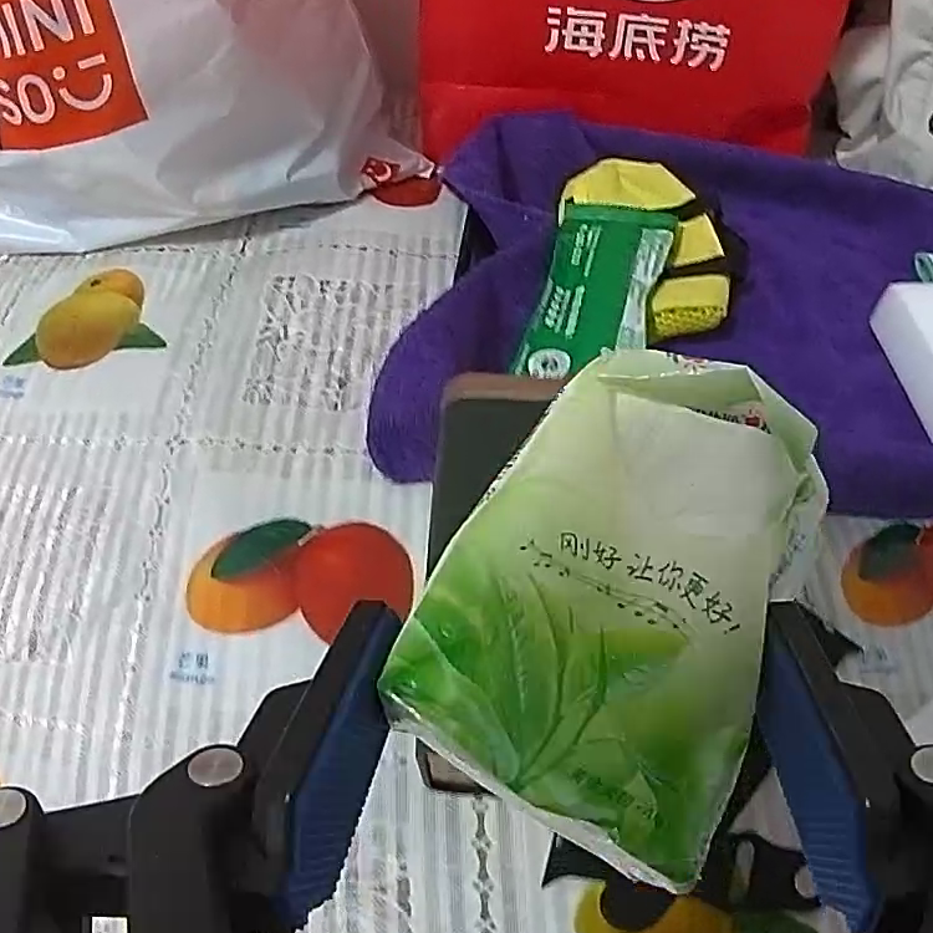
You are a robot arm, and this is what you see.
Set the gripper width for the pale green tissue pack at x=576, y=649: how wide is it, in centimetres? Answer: ~5.0 cm
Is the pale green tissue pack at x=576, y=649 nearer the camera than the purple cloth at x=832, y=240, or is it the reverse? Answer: The pale green tissue pack
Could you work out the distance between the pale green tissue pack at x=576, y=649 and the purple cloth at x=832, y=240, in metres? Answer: ~0.373 m
